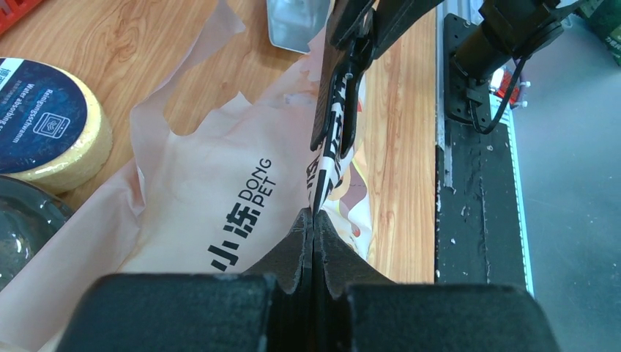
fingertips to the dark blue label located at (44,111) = 0.224 metres
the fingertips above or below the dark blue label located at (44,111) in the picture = below
